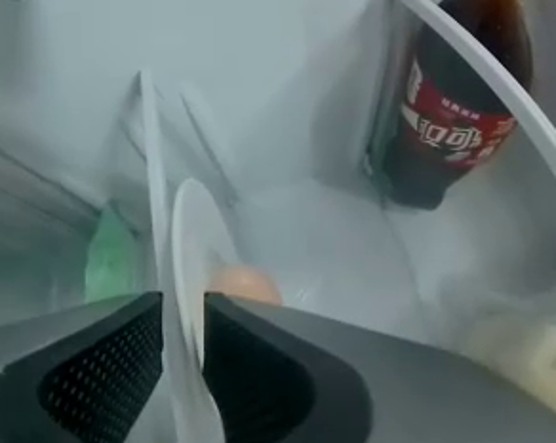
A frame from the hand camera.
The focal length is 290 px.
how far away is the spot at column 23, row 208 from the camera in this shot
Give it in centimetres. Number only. 24.4
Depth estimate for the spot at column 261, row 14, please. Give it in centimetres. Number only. 16.7
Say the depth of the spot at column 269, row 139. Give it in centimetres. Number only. 30.7
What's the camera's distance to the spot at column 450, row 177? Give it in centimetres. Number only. 28.5
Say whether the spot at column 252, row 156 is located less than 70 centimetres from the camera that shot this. Yes.
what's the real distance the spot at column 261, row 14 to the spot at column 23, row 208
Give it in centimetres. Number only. 32.0
